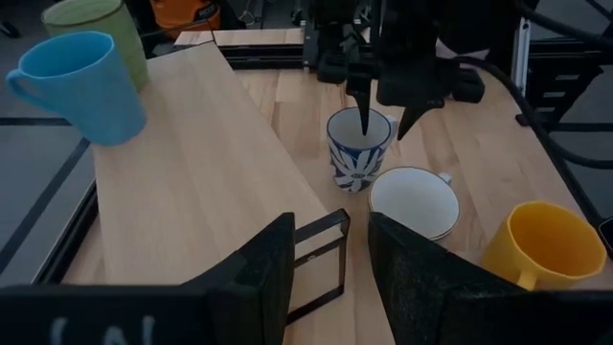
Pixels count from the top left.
Operator: If the image were displayed upside down on a monitor, which of the green mug located at (x=73, y=15) or the handle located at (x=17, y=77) would a viewer see further down the screen?
Options: the handle | the green mug
Robot: the green mug
Operator: During a left-to-right gripper sweep in the camera's view, is the blue mug located at (x=73, y=73) reached after or before the gripper's present spot?
Options: before | after
Robot: before
Operator: Would the green mug located at (x=73, y=15) appear on the right or left if this photo were shown mirrored?
Options: left | right
Robot: right
Operator: Moving your eyes upward from the bottom of the picture, which do you hit first: the blue mug located at (x=73, y=73) or the green mug located at (x=73, y=15)?
Options: the green mug | the blue mug
Robot: the blue mug
Operator: Measuring x from the photo's centre, increasing to the left, is the green mug located at (x=73, y=15)'s horizontal error positive or negative?
Options: positive | negative
Robot: positive
